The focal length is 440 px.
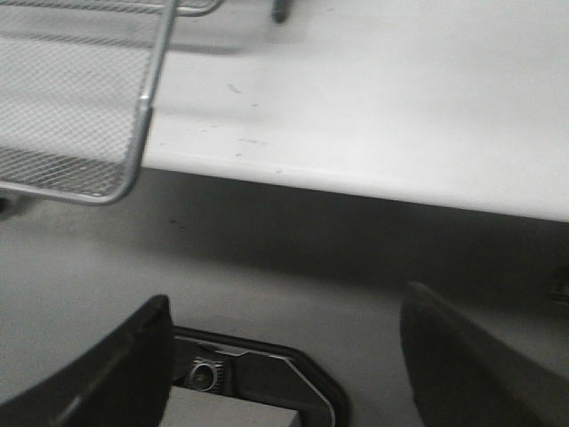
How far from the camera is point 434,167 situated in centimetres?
28.4

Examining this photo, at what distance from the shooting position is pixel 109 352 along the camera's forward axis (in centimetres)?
8.4

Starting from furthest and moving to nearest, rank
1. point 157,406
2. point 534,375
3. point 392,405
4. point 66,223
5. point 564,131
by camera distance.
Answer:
point 66,223
point 392,405
point 564,131
point 157,406
point 534,375

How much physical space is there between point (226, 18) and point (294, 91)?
7.9cm

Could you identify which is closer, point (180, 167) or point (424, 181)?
point (424, 181)

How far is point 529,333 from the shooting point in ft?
2.989

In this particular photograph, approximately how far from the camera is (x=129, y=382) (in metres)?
0.084

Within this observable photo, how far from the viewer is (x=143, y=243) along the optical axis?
111.8cm

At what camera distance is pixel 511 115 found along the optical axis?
282 millimetres

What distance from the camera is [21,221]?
119.2 cm

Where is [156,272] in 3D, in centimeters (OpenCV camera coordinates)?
(-31.3, 17.4, 109.9)

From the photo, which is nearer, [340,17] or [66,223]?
[340,17]

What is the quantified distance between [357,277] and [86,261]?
692 mm

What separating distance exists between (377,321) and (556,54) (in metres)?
0.794

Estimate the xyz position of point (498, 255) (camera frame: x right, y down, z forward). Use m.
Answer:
(0.468, 0.113, 0.953)

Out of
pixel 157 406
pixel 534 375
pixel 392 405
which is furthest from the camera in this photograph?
pixel 392 405

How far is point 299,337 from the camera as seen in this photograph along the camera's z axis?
1013 mm

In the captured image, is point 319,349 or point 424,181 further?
point 319,349

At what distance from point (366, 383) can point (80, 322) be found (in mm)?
715

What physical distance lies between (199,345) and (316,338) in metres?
0.273

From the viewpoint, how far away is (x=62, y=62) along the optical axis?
13.47 inches

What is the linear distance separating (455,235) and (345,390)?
0.423 m

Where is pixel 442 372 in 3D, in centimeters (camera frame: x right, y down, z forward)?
(3.2, 3.4, 8.9)
